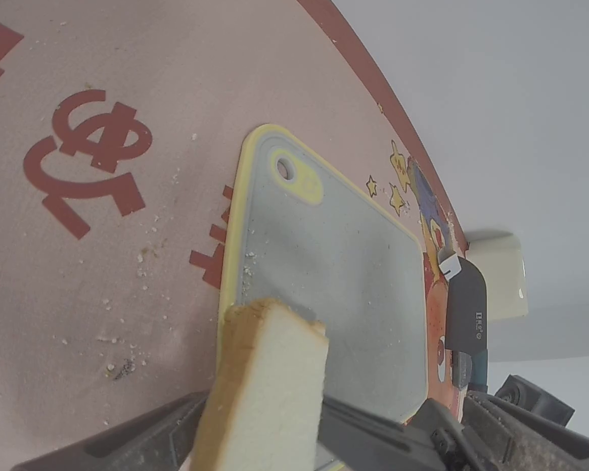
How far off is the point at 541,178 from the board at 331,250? 0.601 m
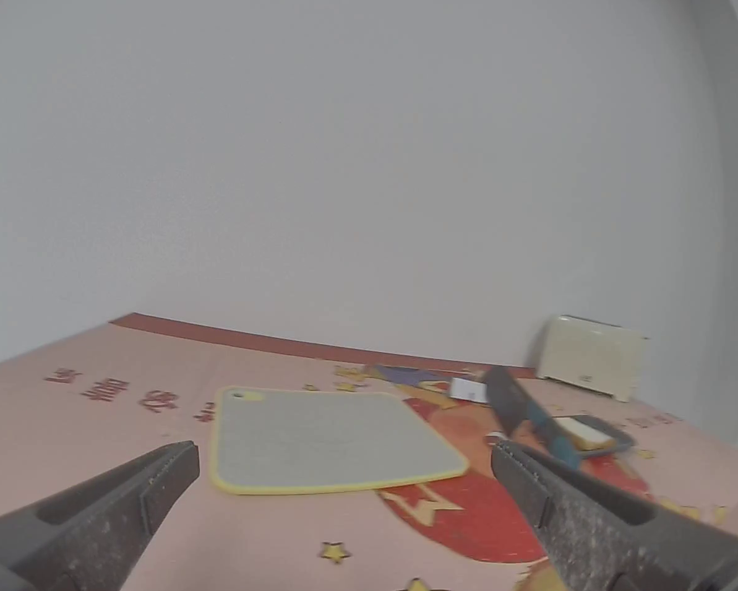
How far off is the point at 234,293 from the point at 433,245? 0.473 m
